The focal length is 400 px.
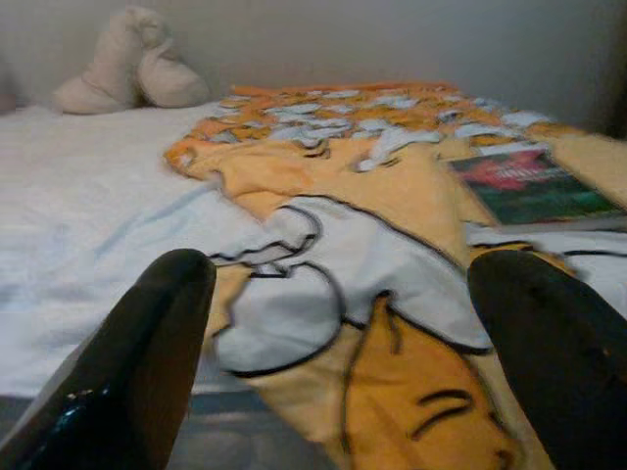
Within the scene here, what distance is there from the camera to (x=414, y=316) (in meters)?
0.300

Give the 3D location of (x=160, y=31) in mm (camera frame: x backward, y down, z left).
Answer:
(-1262, -637, 489)

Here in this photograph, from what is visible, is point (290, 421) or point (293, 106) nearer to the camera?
point (290, 421)

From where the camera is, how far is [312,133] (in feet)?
2.697

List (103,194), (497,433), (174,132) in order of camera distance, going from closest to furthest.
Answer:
(497,433)
(103,194)
(174,132)

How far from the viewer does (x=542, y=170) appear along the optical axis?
0.515 metres

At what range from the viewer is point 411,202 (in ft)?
1.193

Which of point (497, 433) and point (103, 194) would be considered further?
point (103, 194)

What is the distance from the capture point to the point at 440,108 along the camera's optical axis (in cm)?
101.4

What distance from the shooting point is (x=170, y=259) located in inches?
3.63

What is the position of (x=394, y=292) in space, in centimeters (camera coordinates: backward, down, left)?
(-30.9, 4.7, -6.3)

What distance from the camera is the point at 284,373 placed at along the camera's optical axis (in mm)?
304

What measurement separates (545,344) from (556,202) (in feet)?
1.419

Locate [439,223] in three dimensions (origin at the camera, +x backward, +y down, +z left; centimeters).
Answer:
(-33.6, -0.7, -10.6)

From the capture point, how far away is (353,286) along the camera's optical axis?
1.039 ft

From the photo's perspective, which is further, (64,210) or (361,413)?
(64,210)

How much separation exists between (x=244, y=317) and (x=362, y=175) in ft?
0.696

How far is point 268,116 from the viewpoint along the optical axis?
1.021m

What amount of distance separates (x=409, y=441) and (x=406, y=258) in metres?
0.130

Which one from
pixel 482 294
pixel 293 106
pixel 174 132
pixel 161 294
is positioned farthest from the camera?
pixel 293 106

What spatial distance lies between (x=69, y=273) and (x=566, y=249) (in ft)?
1.577

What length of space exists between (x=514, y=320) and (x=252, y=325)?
0.254 metres

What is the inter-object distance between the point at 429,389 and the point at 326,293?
102 mm
